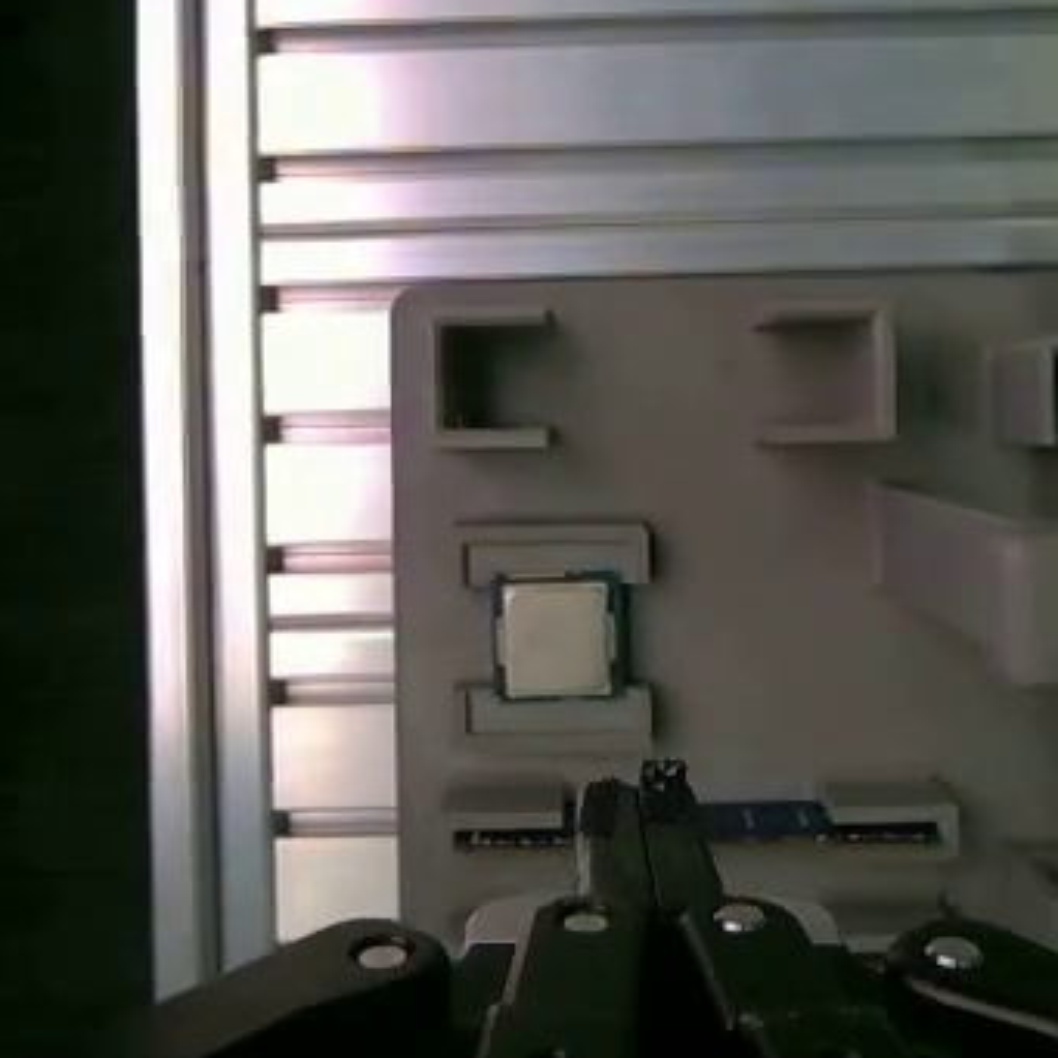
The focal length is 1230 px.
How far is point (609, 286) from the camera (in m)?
0.37
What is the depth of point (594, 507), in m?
0.37
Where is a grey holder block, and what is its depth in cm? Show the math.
Location: (1056, 600)
Endpoints: (1000, 675), (1030, 523)
Apparent span = sqrt((1030 - 1000)**2 + (675 - 523)**2) = 155 px
Physical span ~ 3.0 cm
Depth = focal length * physical span / apparent span = 1230 * 3.0 / 155 = 23.8 cm
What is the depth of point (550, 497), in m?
0.37
